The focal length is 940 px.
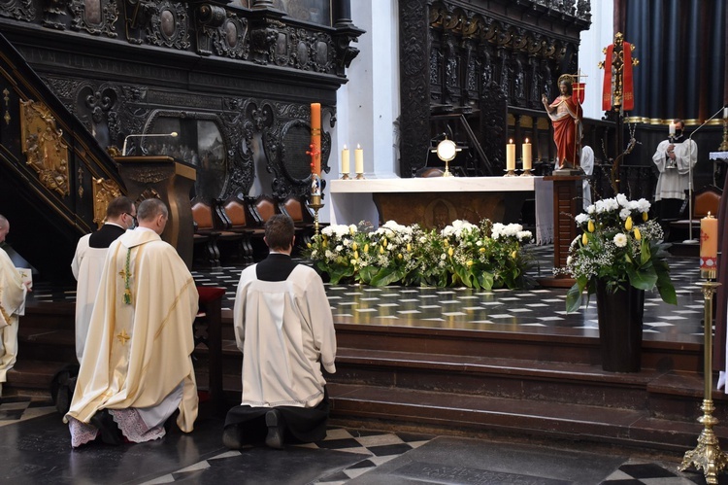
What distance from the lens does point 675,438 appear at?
5.42 m

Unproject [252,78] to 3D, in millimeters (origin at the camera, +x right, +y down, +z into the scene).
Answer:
(-1712, -2526, 14461)

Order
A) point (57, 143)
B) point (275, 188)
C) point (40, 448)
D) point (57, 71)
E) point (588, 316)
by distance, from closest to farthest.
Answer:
point (40, 448)
point (588, 316)
point (57, 143)
point (57, 71)
point (275, 188)

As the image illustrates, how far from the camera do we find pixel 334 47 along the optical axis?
1605 centimetres

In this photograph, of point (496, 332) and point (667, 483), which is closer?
point (667, 483)

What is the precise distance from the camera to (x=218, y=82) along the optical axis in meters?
13.8

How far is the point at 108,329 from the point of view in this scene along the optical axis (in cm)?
618

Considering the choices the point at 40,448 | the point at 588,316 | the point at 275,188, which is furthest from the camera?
the point at 275,188

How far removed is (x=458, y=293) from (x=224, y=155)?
227 inches

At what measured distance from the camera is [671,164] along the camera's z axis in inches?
720

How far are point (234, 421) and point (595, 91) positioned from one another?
2335 centimetres

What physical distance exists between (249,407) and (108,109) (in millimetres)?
7132

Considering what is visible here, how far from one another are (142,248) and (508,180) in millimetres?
5543

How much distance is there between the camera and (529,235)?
31.9ft

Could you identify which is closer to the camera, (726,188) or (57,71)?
(726,188)

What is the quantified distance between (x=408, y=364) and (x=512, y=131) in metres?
12.4

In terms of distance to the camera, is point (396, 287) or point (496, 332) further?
point (396, 287)

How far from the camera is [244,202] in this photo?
45.5 ft

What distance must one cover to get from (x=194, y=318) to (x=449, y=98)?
12909 mm

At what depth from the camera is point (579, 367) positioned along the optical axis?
6.31 meters

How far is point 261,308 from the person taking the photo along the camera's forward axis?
587 cm

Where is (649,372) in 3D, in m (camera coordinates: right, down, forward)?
(1.85, 0.84, 6.07)

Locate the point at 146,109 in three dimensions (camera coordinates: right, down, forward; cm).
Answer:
(-289, -176, 1246)
